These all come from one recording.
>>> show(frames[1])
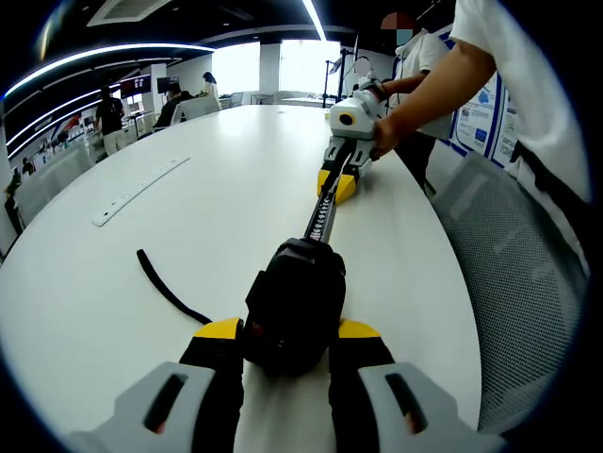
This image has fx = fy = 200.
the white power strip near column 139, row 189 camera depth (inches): 12.7
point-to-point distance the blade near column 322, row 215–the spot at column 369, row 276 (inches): 4.0
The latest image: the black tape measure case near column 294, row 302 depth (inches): 3.5
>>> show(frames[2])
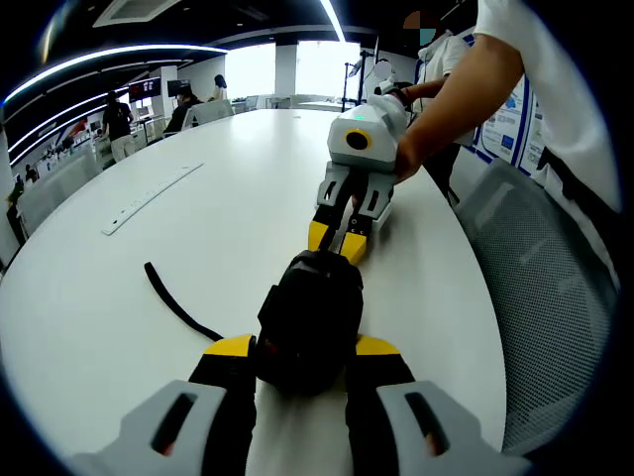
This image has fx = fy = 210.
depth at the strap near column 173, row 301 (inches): 6.6
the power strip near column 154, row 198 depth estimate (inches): 12.8
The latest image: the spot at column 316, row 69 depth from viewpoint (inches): 164.2
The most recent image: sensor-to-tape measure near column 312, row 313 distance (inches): 3.7
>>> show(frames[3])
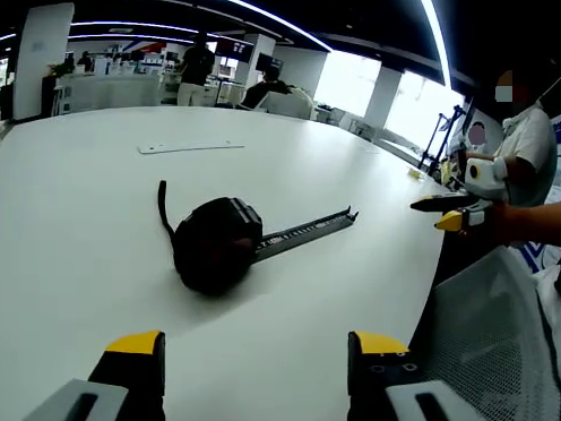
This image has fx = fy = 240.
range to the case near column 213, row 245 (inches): 7.6
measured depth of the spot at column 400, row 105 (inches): 199.4
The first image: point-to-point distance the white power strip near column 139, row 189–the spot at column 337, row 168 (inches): 15.9
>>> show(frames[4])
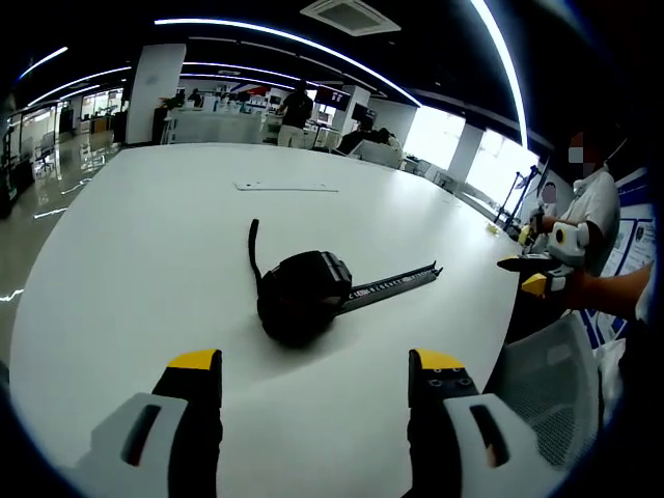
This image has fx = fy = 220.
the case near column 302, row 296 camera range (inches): 6.7
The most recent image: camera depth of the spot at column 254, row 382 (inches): 6.3
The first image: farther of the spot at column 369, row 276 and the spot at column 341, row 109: spot at column 341, row 109
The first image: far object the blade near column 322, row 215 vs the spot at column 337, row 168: spot at column 337, row 168
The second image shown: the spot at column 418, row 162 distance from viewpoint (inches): 9.9
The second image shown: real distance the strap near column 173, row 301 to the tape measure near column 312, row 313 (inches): 6.2
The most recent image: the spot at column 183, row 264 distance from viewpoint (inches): 9.5
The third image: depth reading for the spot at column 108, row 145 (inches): 17.8
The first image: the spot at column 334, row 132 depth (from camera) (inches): 12.7
